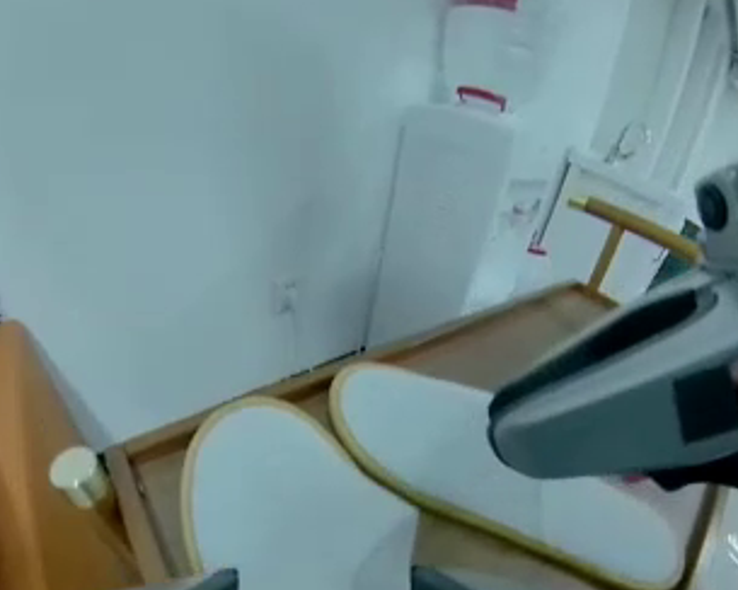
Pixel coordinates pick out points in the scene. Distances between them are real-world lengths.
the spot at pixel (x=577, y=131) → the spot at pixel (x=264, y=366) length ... 156cm.
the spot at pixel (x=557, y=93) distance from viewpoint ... 125cm.
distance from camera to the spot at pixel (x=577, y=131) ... 148cm.
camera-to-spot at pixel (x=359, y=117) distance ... 81cm.
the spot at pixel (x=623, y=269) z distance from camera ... 148cm.
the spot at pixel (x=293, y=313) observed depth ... 95cm.
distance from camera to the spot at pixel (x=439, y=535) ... 18cm.
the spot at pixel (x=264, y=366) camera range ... 97cm.
